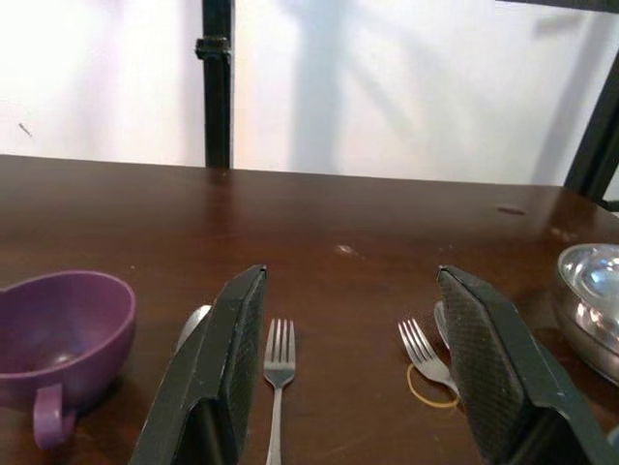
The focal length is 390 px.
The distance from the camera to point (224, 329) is 7.9 centimeters.
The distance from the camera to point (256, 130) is 90.6 centimeters.
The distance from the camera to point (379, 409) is 26.8 centimeters.
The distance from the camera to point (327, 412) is 26.1 centimeters.
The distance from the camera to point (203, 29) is 65.3 centimeters.
